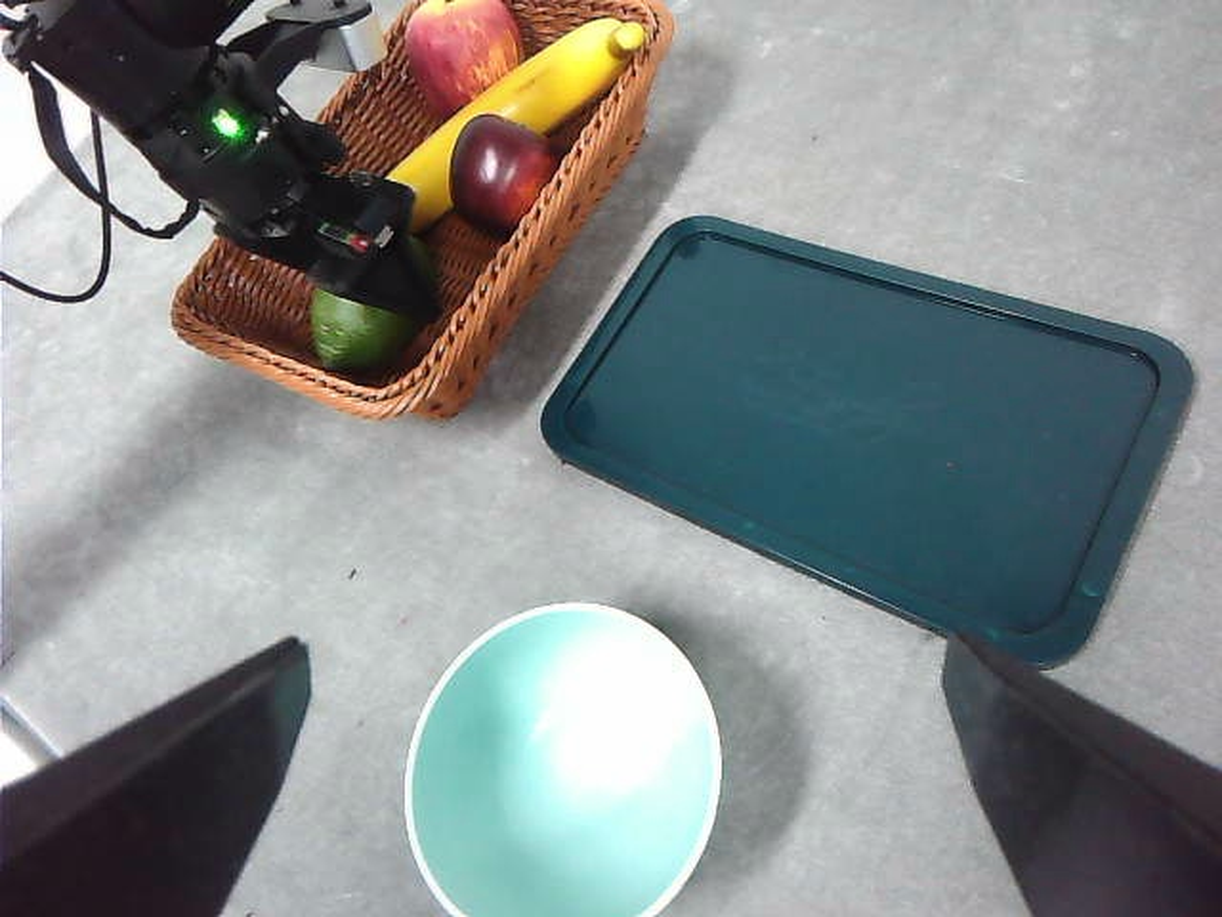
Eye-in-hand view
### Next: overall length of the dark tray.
27 centimetres

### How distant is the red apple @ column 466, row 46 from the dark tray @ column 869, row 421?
32 centimetres

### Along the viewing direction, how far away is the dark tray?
40 centimetres

